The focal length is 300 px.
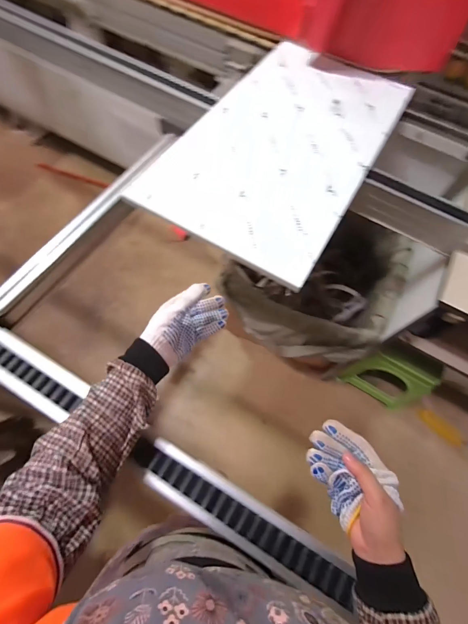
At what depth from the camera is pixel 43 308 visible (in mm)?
1521

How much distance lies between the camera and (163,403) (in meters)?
1.37

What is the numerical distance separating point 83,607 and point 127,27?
1612mm

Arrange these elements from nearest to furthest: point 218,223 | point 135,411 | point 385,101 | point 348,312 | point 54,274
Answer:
point 135,411 < point 218,223 < point 54,274 < point 385,101 < point 348,312

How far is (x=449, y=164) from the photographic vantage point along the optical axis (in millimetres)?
900

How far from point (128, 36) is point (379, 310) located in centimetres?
140.2

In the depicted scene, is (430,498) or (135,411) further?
(430,498)

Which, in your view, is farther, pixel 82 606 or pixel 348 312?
pixel 348 312

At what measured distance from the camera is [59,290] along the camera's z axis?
1573 mm

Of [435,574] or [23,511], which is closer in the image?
[23,511]

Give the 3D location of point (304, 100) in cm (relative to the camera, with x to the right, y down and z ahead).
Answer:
(17.9, -54.0, 76.7)

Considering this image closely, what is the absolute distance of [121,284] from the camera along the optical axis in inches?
64.78

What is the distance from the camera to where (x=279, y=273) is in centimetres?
55.3

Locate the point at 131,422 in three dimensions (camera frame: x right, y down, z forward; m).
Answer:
(-0.133, 0.143, 0.389)

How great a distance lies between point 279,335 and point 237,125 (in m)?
0.66

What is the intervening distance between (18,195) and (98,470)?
214.1 cm

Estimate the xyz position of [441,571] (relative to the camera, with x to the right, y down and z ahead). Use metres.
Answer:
(0.972, 1.216, 1.411)

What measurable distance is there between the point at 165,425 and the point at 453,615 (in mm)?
1545

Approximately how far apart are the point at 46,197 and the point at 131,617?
2261 millimetres

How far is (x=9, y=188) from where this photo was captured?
1872 millimetres

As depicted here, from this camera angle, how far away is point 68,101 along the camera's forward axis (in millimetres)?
1591

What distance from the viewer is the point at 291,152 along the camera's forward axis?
2.260 feet

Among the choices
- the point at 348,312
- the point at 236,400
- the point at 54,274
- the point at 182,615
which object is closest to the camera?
the point at 182,615
